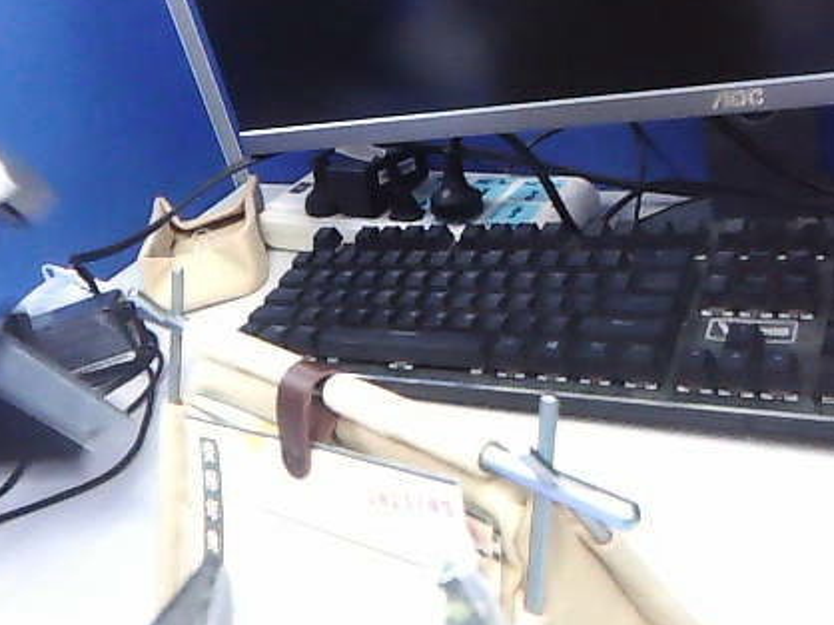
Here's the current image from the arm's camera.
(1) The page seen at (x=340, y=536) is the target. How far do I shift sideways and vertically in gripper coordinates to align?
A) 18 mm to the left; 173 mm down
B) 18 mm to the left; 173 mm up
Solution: A) 18 mm to the left; 173 mm down
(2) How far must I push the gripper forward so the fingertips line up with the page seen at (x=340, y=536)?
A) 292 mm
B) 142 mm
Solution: B) 142 mm
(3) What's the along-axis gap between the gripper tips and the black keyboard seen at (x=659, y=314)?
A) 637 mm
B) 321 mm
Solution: B) 321 mm
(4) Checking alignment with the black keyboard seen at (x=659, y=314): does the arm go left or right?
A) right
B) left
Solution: A) right
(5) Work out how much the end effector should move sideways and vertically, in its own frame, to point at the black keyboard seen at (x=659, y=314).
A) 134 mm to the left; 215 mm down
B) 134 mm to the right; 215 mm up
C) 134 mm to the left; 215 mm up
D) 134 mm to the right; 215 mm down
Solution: D) 134 mm to the right; 215 mm down
